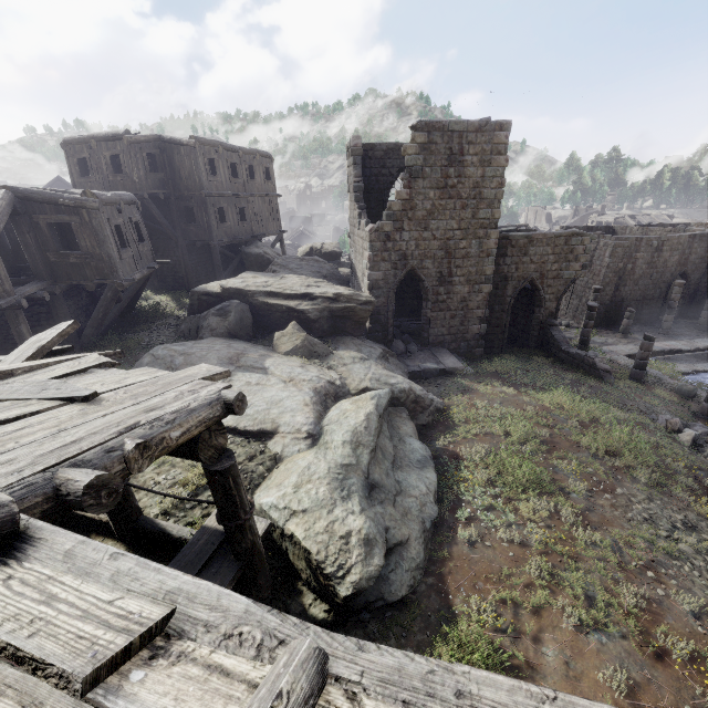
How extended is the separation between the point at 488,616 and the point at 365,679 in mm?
5872

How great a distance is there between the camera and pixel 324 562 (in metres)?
5.52

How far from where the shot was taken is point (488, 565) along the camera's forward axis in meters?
6.71

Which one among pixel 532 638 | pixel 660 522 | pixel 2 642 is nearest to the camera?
pixel 2 642

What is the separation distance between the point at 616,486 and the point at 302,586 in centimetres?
796

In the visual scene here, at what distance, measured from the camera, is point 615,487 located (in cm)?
877

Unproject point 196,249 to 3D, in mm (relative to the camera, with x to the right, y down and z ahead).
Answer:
(-10521, -6977, 23625)

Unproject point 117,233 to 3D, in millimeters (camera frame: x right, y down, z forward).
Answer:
(-9216, -4683, 13812)

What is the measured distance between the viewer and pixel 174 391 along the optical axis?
13.8 feet

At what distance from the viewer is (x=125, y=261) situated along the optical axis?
45.2 feet

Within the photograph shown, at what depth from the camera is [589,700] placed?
129 centimetres

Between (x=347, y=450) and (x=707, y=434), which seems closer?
(x=347, y=450)

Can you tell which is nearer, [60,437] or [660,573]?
[60,437]

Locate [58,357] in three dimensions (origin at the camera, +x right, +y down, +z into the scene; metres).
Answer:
(-4.33, 0.06, 5.18)

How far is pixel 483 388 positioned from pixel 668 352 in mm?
17900

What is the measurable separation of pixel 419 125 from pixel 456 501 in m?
13.7

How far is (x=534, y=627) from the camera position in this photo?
18.5ft

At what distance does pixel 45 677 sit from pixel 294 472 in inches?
236

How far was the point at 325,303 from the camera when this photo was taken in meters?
14.7

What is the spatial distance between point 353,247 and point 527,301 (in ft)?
35.2

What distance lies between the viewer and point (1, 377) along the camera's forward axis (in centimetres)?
429

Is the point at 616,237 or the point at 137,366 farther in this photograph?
the point at 616,237

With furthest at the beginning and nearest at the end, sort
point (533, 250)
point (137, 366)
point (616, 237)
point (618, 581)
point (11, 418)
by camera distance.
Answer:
point (616, 237), point (533, 250), point (137, 366), point (618, 581), point (11, 418)
